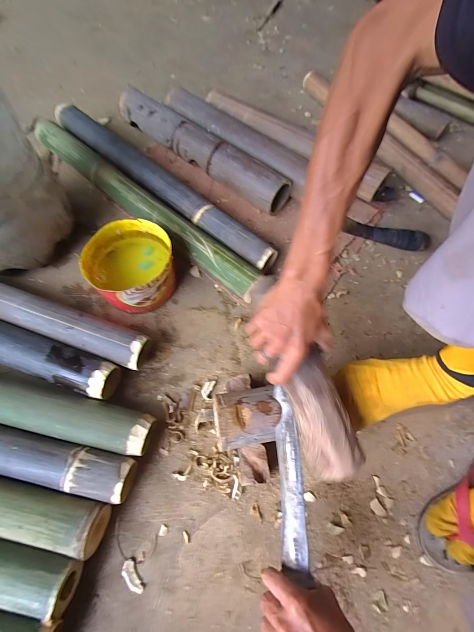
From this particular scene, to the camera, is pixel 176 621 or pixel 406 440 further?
pixel 406 440

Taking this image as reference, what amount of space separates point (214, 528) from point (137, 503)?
0.12 meters

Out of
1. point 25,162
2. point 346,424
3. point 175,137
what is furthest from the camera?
point 175,137

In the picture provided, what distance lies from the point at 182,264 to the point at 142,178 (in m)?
0.22

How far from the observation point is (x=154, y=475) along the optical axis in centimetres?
45.1

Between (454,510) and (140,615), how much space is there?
466 mm

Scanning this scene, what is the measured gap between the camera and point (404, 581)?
41.6 centimetres

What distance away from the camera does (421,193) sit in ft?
2.30

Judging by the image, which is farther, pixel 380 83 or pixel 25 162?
pixel 25 162

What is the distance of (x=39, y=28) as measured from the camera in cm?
106.8

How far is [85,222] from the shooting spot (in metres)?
0.64

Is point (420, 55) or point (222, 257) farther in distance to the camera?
point (222, 257)

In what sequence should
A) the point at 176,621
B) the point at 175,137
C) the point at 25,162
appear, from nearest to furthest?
the point at 176,621 → the point at 25,162 → the point at 175,137

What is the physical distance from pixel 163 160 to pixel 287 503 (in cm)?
77.7

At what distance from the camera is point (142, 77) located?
929 millimetres

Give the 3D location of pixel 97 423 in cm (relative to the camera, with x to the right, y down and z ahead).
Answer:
(-20.4, 15.8, 42.2)

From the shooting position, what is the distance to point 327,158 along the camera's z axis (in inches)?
11.02

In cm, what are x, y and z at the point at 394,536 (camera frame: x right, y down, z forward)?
(24.0, 33.6, 43.8)

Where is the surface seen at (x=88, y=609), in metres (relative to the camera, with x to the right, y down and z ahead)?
(-0.195, 0.386, 0.378)

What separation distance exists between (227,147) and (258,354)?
504mm

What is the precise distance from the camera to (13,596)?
0.33 m

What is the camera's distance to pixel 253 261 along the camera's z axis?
56.4 cm

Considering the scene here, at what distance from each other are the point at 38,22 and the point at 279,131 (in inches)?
45.16
